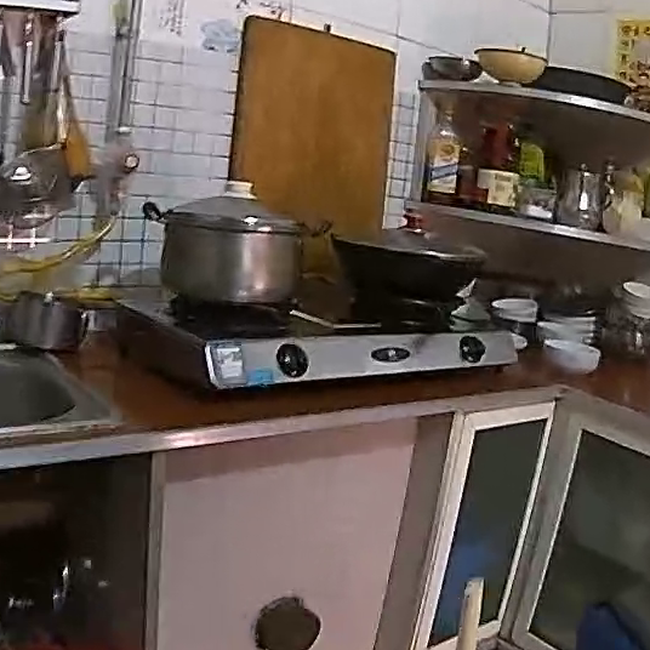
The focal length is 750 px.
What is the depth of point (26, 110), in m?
1.26
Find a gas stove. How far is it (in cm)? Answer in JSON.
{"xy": [329, 337], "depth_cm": 120.0}
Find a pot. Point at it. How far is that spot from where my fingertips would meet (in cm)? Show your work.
Where the fingertips would meet: at (263, 596), depth ≈ 13.1 cm
Pot: at (228, 250), depth ≈ 119.4 cm
Forward = object depth - fingertip depth = 119.4 - 13.1 = 106.3 cm
Right of the fingertips ≈ -5.9 cm
Down from the fingertips ≈ -27.8 cm
Distance = √(forward² + right² + down²) = √(106.3² + (-5.9)² + (-27.8)²) = 110.0 cm
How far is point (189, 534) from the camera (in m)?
1.11
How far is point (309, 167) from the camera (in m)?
1.65
